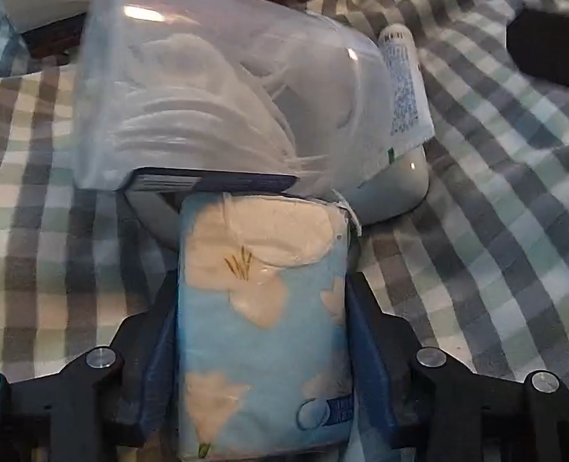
[INFO] lens-to-spot at pixel (x=430, y=244) distance (cm): 13.5
[INFO] the spot at pixel (x=168, y=161) depth value (cm): 8.8
[INFO] the spot at pixel (x=256, y=446) depth (cm): 9.1
[INFO] the spot at pixel (x=451, y=157) vs the spot at pixel (x=84, y=99) nearer: spot at pixel (x=84, y=99)
[INFO] the spot at pixel (x=489, y=370) range from camera (cm): 10.0
[INFO] the spot at pixel (x=346, y=118) camera range (cm): 11.0
